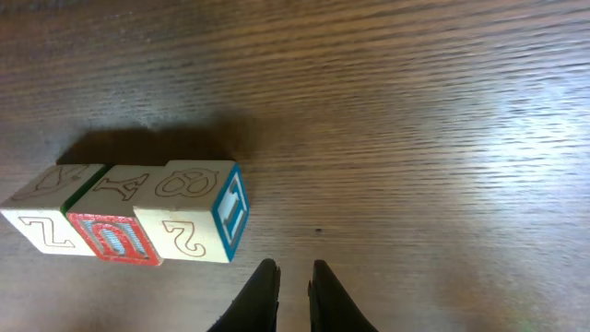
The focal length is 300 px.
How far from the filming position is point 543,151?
0.101m

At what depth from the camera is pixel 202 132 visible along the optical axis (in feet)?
0.387

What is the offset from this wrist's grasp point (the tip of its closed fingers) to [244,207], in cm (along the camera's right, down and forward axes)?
(-2.0, -1.6, 3.5)

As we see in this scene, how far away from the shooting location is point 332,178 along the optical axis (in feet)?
0.399

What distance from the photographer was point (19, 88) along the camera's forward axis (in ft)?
0.390

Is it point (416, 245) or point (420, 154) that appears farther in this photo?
point (416, 245)

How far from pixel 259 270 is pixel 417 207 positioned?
0.075m

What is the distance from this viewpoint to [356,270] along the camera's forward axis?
156mm

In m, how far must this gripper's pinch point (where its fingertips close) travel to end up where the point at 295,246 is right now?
0.057

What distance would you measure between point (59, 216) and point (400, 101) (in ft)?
0.435

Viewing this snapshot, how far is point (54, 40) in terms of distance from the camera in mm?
104

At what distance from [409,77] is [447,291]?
12.1cm

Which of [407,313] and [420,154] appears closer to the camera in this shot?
[420,154]

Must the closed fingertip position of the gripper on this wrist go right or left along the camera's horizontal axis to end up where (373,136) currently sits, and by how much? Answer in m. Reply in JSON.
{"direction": "right", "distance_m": 0.029}

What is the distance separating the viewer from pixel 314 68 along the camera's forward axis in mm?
96

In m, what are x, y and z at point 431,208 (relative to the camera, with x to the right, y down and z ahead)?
(0.058, 0.018, 0.123)

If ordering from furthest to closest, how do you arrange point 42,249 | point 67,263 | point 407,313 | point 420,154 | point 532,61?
point 67,263
point 407,313
point 42,249
point 420,154
point 532,61

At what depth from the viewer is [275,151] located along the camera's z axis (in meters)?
0.118

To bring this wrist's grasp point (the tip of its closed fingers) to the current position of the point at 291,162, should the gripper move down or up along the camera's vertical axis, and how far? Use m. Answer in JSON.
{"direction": "up", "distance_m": 0.036}

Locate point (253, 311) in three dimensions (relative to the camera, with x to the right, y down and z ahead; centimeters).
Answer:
(-0.8, 3.0, 6.2)

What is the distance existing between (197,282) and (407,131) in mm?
157

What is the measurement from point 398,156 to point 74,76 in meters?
0.125

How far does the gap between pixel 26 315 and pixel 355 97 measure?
35.6 centimetres

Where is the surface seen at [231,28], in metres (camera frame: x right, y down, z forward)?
(-0.019, -0.042, 0.092)

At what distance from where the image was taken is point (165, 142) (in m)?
0.124

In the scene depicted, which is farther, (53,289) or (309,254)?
(53,289)

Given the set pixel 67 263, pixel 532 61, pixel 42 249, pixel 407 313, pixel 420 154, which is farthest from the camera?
pixel 67 263
